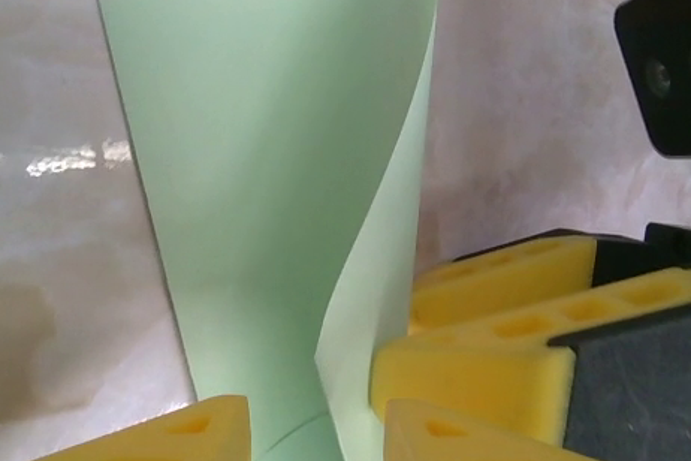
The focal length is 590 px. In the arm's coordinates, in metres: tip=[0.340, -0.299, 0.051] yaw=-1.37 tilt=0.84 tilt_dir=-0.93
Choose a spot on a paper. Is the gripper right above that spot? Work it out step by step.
Paper: pixel (274, 93)
Going straight down, the gripper lands at: (197, 364)
Error right in the picture ~ 0.020 m
Error up in the picture ~ 0.054 m
Picture right, in the arm's axes = (cos(yaw), sin(yaw)) = (cos(-1.37), sin(-1.37)) = (0.199, -0.980)
Picture up, in the arm's axes = (-sin(yaw), cos(yaw)) = (0.980, 0.199)
Move = error right * picture right + error up * picture up = 0.020 * (0.199, -0.980) + 0.054 * (0.980, 0.199) = (0.057, -0.009) m
Target = tip + move = (0.340, -0.299) + (0.057, -0.009) = (0.397, -0.308) m
Distance to move = sqrt(0.057**2 + (-0.009)**2) = 0.058 m
Lined up (within 0.02 m)? 0.058 >= 0.02, so no
